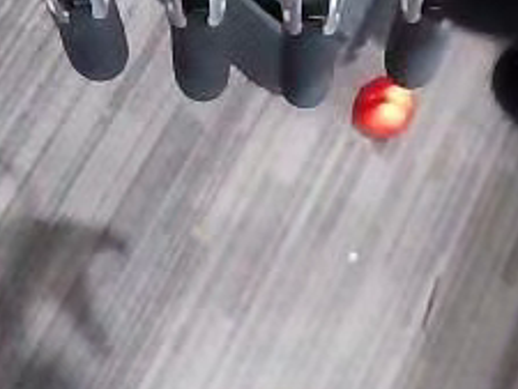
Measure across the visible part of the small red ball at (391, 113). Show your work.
Actual size ≈ 6.0 cm
Edges: (357, 97), (411, 123)
Size in the image = √((411 - 357)² + (123 - 97)²) = 60 px
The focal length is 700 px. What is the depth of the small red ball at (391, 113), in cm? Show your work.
Depth = focal length × actual size / size in the image = 700 × 6.0 / 60 = 70.0 cm
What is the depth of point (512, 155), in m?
0.827
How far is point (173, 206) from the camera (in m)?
0.649
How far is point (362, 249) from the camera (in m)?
0.738
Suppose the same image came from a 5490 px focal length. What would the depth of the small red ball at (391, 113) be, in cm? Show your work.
Depth = focal length × actual size / size in the image = 5490 × 6.0 / 60 = 549.0 cm
